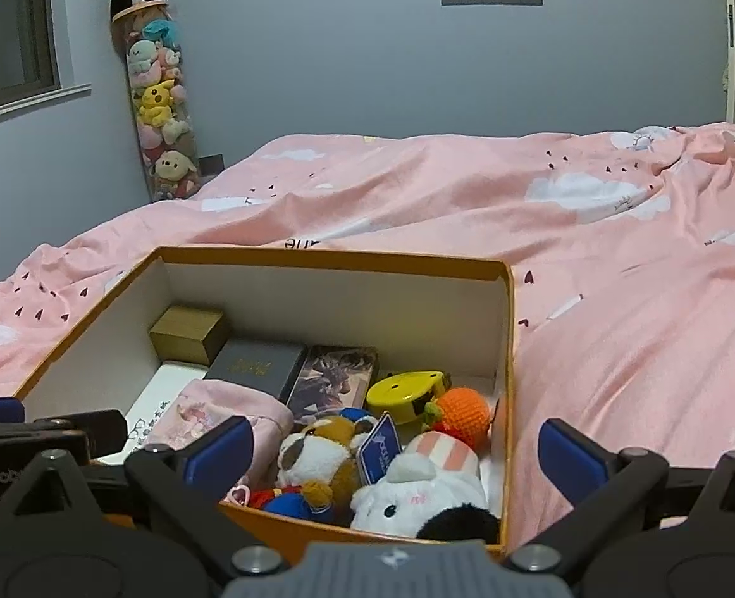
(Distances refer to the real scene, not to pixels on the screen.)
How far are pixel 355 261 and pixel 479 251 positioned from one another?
8.24 inches

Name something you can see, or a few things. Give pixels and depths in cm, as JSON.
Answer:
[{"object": "orange knitted ball", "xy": [463, 409], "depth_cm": 31.4}, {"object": "pink duvet", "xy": [691, 288], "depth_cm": 29.1}]

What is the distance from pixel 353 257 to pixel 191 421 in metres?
0.166

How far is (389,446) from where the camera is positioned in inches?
11.03

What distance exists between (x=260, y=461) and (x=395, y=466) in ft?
0.300

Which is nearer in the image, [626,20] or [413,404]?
[413,404]

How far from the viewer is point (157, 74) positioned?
175.5cm

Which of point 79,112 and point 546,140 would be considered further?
point 79,112

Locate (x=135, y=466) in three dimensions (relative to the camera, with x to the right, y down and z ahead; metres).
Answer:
(-0.045, 0.031, 0.079)

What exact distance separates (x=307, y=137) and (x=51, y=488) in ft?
4.165

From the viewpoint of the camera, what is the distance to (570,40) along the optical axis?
1632 mm

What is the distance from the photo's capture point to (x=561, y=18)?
1.597 meters

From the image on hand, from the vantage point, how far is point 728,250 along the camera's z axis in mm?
450

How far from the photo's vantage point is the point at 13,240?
1.302 metres

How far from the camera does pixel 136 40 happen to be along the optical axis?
1683mm

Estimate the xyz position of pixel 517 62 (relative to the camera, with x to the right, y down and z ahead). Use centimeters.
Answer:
(61.0, -99.2, 173.0)

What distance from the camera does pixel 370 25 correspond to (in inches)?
69.45

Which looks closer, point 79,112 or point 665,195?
point 665,195
